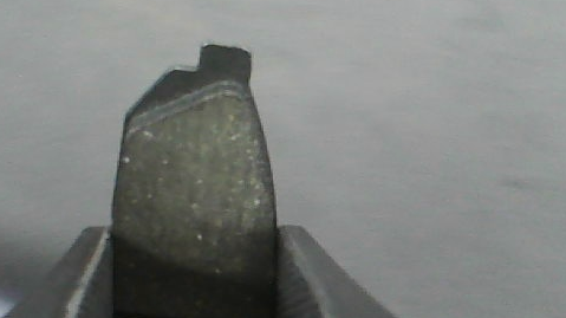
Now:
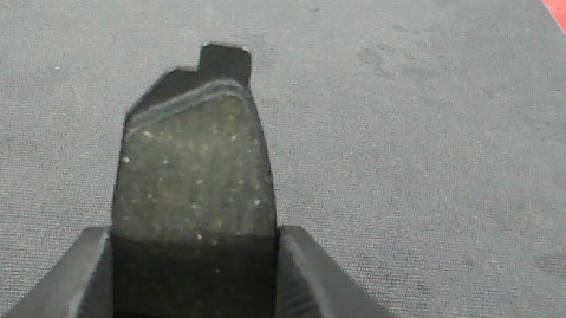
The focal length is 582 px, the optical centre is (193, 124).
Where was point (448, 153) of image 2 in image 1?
out of view
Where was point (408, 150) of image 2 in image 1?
out of view
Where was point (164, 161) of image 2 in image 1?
moved
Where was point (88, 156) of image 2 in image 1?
[340, 76]
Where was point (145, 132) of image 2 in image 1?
moved
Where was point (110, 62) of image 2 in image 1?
[355, 9]
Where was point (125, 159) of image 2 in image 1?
moved
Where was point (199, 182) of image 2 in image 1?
moved
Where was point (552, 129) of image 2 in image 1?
out of view
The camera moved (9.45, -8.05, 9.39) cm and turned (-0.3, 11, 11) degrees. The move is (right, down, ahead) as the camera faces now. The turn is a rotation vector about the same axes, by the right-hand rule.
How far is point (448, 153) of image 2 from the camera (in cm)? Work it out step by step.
Match in image 1: out of view, so can't triangulate
Depth by eye ≈ 42.9 cm
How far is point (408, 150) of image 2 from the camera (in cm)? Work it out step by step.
Match in image 1: out of view, so can't triangulate
Depth by eye ≈ 43.0 cm
